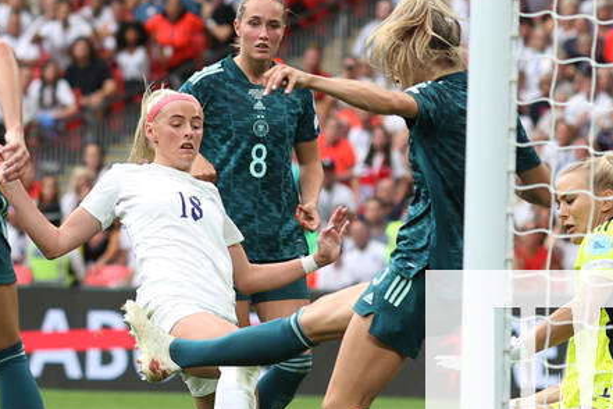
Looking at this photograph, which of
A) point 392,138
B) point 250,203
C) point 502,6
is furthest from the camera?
point 392,138

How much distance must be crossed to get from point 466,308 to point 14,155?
1.95 meters

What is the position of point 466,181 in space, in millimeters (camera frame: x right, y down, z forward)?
(470, -67, 11605)

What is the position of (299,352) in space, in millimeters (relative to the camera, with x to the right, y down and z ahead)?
(-24, 512, 13652)

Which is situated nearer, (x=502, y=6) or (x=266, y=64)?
(x=502, y=6)

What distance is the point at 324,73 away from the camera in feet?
134

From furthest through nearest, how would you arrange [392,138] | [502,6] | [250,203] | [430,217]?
1. [392,138]
2. [250,203]
3. [430,217]
4. [502,6]

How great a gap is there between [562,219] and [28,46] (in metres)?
29.4

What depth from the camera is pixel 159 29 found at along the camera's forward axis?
4251 cm

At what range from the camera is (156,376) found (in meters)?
14.6

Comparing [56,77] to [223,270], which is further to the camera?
[56,77]

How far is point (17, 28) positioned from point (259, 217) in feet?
91.5

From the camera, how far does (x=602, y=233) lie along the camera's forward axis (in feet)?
48.3

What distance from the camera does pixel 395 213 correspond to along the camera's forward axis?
3647cm

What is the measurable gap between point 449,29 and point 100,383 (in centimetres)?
2245

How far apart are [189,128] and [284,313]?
1.62m

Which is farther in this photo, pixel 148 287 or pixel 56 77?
pixel 56 77

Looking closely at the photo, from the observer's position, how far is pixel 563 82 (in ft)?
109

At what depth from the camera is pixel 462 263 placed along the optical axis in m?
13.2

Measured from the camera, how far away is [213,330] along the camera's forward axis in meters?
14.5

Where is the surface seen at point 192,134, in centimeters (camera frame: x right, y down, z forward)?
(-45, -28, 1574)

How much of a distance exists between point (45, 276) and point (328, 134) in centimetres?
314

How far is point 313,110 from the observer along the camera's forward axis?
18.0m
